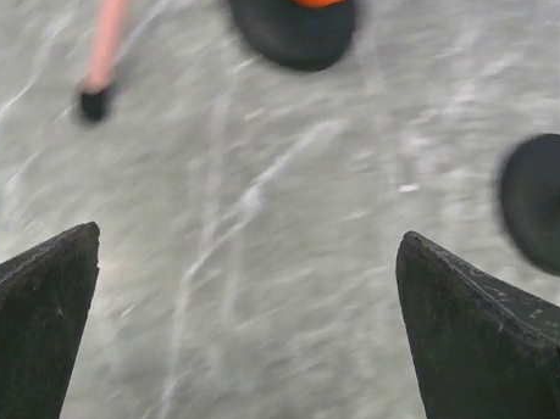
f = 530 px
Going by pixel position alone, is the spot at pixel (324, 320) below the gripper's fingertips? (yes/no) Yes.
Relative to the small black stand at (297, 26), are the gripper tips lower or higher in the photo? Lower.
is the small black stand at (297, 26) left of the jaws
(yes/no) No.
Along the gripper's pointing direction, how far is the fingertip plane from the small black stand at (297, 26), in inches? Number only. 9.6
